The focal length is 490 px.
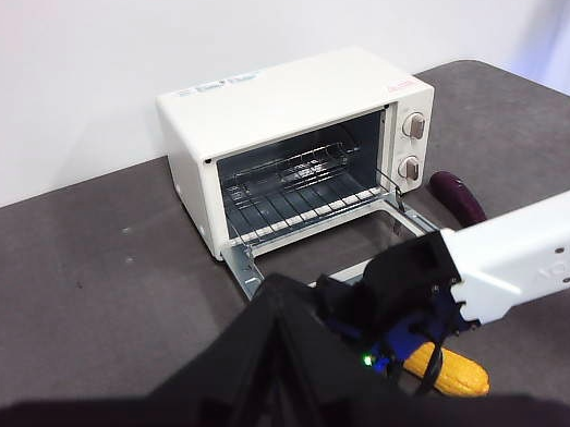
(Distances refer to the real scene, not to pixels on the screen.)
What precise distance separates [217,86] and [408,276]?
0.467 meters

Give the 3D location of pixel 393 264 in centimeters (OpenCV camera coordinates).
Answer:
(8.8, 4.1, 40.5)

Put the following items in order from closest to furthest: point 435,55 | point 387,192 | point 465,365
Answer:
point 465,365
point 387,192
point 435,55

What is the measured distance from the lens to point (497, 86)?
3.687ft

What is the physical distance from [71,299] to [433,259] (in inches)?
20.70

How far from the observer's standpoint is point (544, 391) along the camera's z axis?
55.8 cm

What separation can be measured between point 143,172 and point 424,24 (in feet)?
2.389

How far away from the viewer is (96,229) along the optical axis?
81.5 centimetres

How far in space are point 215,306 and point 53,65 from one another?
1.575ft

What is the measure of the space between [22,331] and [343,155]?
55.4 cm

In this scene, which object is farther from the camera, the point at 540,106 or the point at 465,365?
the point at 540,106

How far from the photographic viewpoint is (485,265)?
1.229ft

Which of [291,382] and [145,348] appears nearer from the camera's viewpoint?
[291,382]

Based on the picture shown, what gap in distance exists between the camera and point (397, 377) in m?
0.466

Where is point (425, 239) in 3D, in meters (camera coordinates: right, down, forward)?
(0.113, 0.021, 0.401)

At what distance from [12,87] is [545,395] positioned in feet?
2.814

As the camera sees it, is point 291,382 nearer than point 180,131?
Yes

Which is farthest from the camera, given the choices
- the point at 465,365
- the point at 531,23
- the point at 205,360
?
the point at 531,23

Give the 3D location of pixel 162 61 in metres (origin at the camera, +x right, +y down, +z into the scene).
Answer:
(-0.221, -0.275, 0.886)

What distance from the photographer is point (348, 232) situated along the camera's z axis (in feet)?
2.535

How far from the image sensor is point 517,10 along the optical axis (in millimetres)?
1286

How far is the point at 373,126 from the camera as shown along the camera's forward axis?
0.733 metres

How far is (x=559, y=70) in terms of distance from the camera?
5.015 ft
